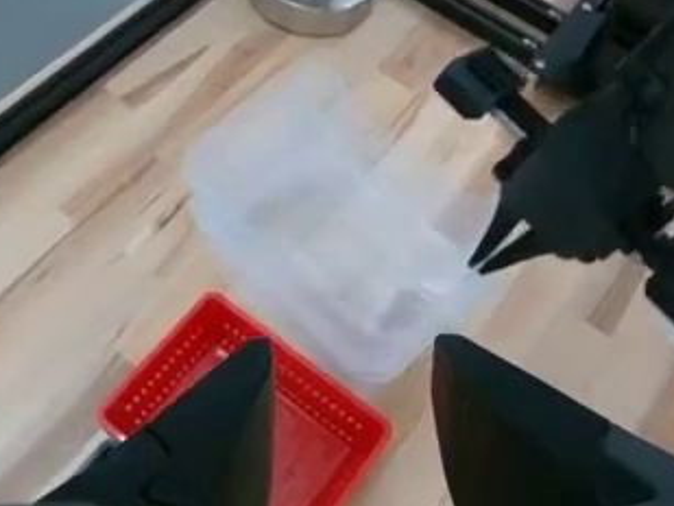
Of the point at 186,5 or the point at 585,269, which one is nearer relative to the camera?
the point at 585,269

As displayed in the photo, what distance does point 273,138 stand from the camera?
2.080ft

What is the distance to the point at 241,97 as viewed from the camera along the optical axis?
65.1cm

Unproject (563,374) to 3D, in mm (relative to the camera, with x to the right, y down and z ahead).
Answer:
(177, 95, 569)

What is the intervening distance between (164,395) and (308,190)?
22.0cm

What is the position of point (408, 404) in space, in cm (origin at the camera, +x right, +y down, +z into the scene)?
(5.3, 11.4, 53.7)

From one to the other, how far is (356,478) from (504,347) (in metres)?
0.190

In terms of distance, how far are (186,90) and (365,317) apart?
27.1 cm

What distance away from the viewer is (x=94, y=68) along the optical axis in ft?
2.060

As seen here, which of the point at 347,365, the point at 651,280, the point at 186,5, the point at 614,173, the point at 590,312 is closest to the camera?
the point at 614,173

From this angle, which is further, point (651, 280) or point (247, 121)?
point (247, 121)

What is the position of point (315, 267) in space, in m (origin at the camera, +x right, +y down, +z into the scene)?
(-0.019, 0.011, 0.579)

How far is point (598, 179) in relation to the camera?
332 millimetres

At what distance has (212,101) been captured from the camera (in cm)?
64.3

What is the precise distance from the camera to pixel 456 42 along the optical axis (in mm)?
725

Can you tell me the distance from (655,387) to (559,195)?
0.300m

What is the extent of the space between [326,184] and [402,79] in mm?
149

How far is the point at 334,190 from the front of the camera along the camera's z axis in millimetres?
617

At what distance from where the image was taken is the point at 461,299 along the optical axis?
58.5cm

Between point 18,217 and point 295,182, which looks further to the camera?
point 295,182

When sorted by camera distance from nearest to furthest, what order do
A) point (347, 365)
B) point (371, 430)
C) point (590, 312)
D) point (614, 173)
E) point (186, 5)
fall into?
point (614, 173) → point (371, 430) → point (347, 365) → point (590, 312) → point (186, 5)

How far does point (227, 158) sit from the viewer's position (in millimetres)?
616

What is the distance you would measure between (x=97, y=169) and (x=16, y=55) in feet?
4.218
